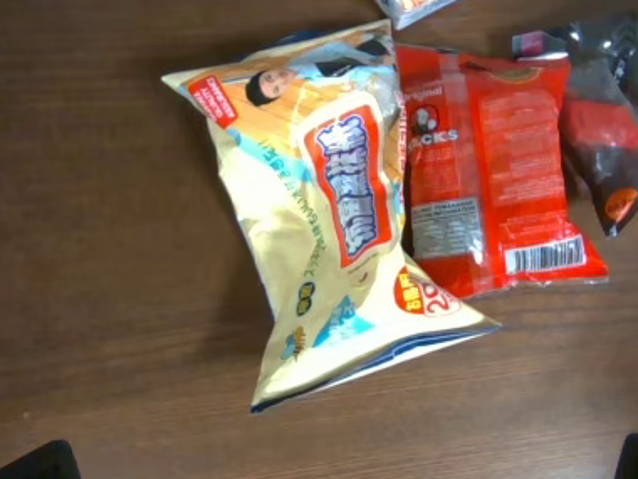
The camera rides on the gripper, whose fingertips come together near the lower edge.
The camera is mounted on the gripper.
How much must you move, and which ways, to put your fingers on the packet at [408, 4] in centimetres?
Right: 3.4 cm / up: 7.5 cm / forward: 29.7 cm
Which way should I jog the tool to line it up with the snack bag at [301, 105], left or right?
Left
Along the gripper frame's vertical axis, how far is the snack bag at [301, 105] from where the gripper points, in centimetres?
Up: 2.6 cm
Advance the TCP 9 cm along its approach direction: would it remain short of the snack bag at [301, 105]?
Yes
